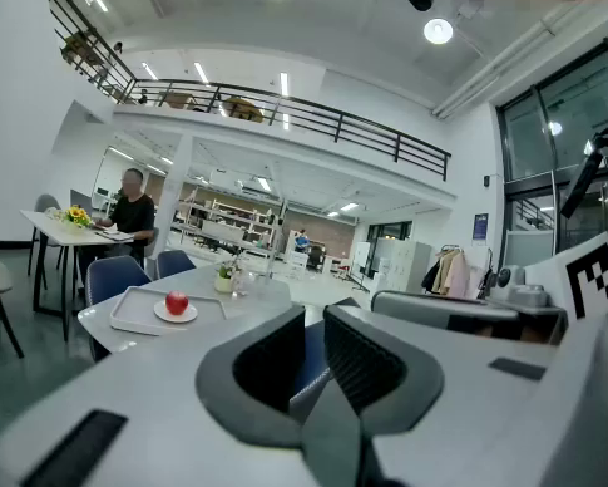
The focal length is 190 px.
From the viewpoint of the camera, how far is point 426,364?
5.3 cm

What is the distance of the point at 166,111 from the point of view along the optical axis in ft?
8.961

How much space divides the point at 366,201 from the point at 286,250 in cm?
287.5

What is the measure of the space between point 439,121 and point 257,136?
4.335 meters

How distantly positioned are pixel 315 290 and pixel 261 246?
2.245 metres

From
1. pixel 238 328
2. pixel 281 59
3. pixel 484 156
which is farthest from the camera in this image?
pixel 281 59

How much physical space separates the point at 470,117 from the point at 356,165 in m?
3.069

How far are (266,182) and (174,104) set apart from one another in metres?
2.864

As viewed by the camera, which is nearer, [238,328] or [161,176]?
[238,328]

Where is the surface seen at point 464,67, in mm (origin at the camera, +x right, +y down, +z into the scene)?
(3374, -3591, 2142)

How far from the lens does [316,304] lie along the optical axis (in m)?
3.965

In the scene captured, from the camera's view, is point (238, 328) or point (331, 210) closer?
point (238, 328)

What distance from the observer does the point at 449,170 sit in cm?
344.2

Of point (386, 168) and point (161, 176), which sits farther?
point (161, 176)

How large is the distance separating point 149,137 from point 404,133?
5.856 metres

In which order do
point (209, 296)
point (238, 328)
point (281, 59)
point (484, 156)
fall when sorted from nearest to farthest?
point (238, 328) < point (209, 296) < point (484, 156) < point (281, 59)

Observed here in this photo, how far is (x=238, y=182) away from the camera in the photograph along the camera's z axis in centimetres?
316.5

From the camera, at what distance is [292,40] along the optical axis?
2569 millimetres

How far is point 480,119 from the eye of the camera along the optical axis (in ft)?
8.072

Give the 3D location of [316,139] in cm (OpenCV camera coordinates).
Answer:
(20.3, -176.1, 292.5)

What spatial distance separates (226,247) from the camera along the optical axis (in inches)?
207.79

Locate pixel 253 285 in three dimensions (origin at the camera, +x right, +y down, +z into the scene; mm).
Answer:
(-328, 279, 1234)

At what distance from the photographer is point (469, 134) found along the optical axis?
281.3 cm
